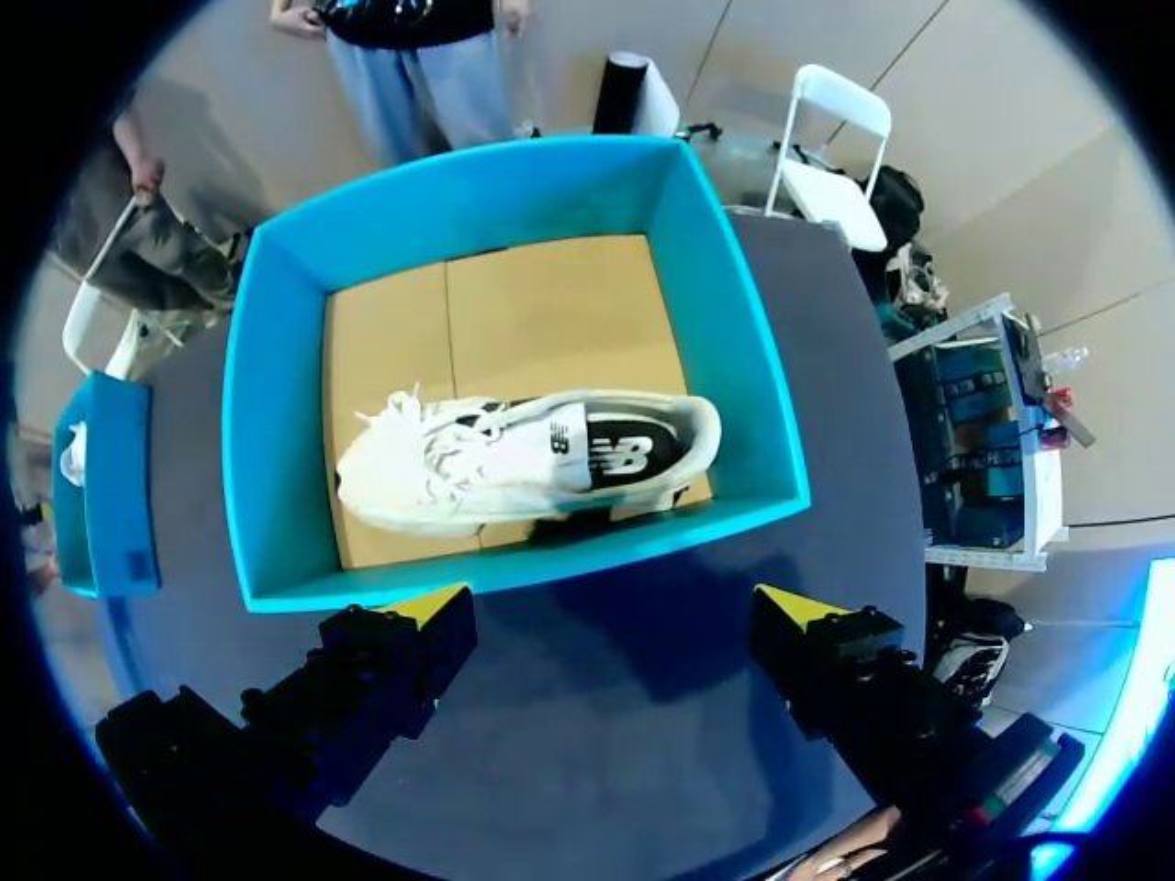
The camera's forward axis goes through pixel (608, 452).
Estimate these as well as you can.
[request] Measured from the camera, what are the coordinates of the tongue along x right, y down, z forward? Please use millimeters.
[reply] [-43, 0, 227]
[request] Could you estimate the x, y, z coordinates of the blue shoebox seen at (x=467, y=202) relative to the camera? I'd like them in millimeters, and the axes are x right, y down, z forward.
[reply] [-124, -211, 262]
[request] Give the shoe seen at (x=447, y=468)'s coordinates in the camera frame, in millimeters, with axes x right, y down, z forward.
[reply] [-107, 11, 233]
